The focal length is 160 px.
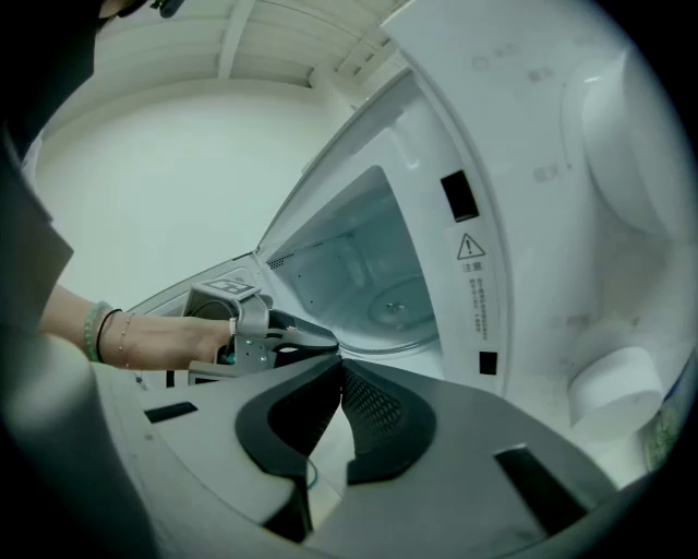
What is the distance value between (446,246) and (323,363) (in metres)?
0.096

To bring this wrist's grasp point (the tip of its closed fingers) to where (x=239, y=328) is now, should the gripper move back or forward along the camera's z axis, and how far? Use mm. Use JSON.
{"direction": "forward", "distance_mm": 24}

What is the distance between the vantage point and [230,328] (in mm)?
131

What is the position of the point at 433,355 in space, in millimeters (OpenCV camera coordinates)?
(92, 85, 156)

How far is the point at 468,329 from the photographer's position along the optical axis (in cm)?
8.5

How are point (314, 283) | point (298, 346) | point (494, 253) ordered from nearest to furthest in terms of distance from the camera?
point (494, 253)
point (298, 346)
point (314, 283)

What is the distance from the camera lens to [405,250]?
0.364m

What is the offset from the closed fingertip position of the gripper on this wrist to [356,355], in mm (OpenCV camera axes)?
(19, 55, 106)

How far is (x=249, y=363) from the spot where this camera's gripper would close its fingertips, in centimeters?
7.8

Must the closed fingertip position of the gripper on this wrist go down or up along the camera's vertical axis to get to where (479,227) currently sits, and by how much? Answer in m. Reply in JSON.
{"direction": "up", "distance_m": 0.076}

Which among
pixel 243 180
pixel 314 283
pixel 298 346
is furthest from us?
pixel 243 180

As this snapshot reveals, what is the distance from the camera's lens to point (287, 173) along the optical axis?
0.882 meters

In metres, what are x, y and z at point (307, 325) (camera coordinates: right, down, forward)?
(-0.054, 0.065, 0.210)

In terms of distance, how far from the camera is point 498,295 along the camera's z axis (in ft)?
0.219

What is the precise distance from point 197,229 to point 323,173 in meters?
0.835

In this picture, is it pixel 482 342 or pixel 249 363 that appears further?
pixel 249 363

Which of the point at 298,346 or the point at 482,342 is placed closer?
the point at 482,342

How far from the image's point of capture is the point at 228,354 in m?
0.122

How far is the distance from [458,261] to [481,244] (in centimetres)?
1.5

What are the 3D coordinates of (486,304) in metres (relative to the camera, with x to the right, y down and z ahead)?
(0.075, 0.015, 0.073)

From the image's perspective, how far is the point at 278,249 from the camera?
229 millimetres

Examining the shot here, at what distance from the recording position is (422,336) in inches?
7.53

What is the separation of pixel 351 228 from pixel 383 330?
273 millimetres

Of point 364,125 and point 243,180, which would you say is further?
point 243,180

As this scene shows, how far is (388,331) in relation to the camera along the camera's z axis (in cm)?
24.0

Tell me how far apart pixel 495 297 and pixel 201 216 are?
0.978 meters

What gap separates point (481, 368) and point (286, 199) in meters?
0.223
